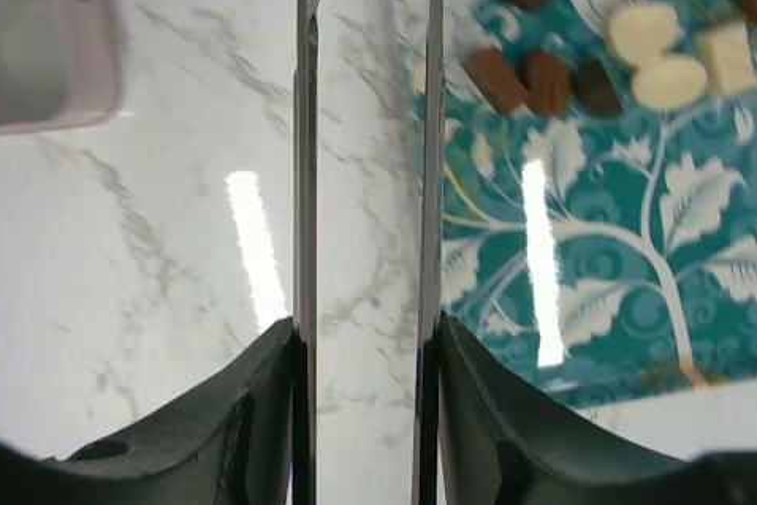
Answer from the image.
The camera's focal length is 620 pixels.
**Question:** right or left: to end up in the horizontal centre of the frame, which way does the marble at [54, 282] move?
**Answer:** Right.

**Question:** Which direction, right or left, would a robot push the marble to get it to the teal floral tray at [650, 254]?
**Answer:** Right.

